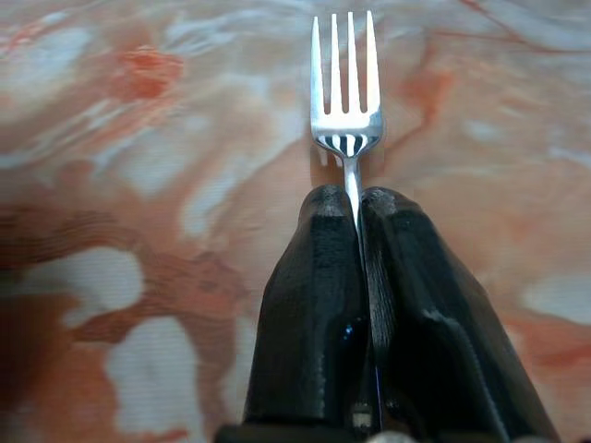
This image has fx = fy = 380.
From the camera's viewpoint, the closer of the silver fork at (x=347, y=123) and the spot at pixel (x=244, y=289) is the spot at pixel (x=244, y=289).
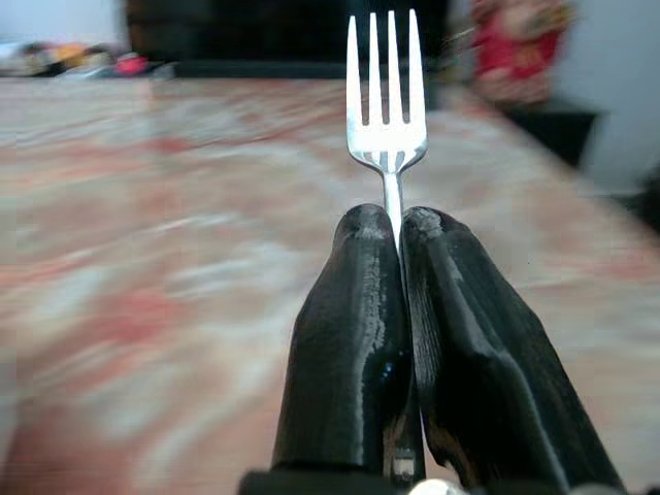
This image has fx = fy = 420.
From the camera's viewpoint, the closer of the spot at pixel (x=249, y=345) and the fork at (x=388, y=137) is the fork at (x=388, y=137).
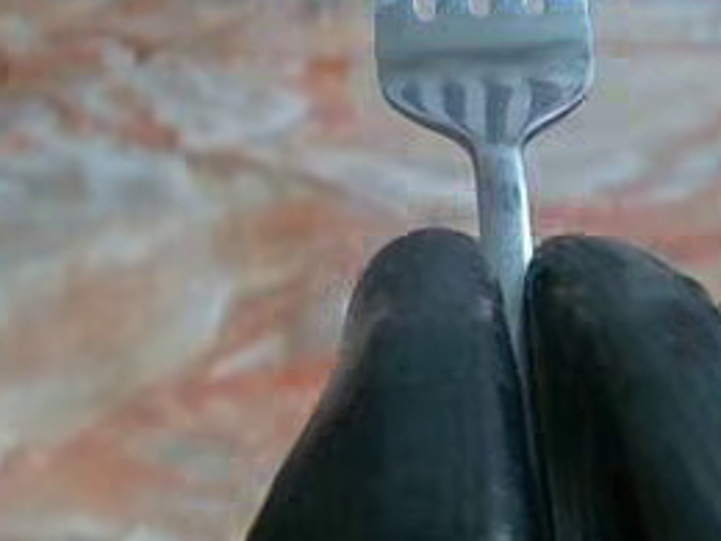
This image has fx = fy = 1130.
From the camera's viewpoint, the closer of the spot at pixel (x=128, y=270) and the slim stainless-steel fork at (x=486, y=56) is the slim stainless-steel fork at (x=486, y=56).
